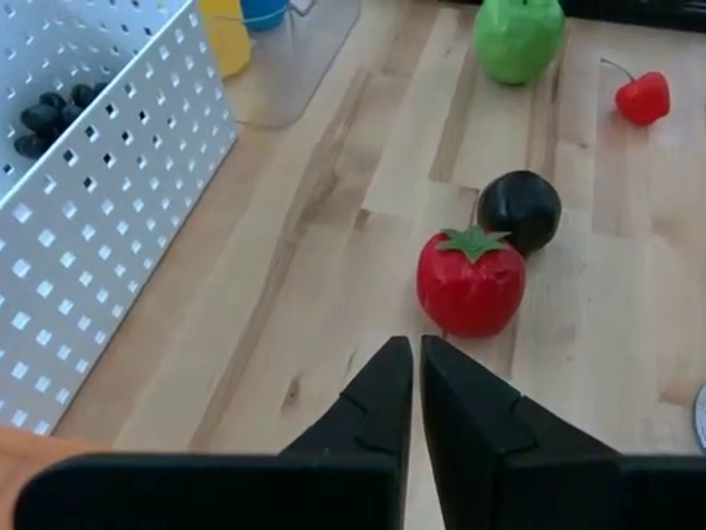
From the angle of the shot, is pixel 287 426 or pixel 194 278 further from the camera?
pixel 194 278

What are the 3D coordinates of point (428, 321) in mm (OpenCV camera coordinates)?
(51, 38, 316)

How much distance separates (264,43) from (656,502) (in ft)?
1.80

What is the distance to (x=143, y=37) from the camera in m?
0.37

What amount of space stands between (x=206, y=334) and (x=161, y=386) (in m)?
0.04

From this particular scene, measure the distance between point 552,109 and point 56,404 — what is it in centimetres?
44.5

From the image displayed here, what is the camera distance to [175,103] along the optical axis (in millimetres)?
332

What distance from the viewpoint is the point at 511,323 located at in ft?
1.02

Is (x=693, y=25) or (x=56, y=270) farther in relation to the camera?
(x=693, y=25)

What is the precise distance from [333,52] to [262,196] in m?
0.20

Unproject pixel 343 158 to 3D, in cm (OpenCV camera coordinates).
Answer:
(-0.8, -9.1, 40.7)

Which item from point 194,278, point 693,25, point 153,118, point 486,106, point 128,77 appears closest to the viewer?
point 128,77

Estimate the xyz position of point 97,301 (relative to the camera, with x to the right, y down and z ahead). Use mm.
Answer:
(-158, 22, 300)

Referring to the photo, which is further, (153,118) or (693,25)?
(693,25)

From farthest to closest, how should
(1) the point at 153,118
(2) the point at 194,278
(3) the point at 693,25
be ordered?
(3) the point at 693,25, (2) the point at 194,278, (1) the point at 153,118

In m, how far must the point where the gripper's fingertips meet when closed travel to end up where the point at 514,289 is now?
0.18

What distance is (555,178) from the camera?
0.38m

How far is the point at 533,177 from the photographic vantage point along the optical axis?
12.51 inches

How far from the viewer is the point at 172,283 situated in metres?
0.34

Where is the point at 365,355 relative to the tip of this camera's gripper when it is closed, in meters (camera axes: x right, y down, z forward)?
(-0.006, 0.038, 0.197)

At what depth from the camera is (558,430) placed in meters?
0.06

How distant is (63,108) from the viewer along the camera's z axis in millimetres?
360

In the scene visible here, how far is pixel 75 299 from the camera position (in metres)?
0.28

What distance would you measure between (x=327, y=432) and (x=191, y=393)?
261mm

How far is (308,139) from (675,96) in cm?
34.4

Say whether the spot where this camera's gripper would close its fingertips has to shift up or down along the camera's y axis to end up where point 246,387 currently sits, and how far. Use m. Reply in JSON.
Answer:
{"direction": "down", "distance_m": 0.056}

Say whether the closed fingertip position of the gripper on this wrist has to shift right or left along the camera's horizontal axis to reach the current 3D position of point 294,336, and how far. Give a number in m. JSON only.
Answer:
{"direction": "left", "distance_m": 0.052}
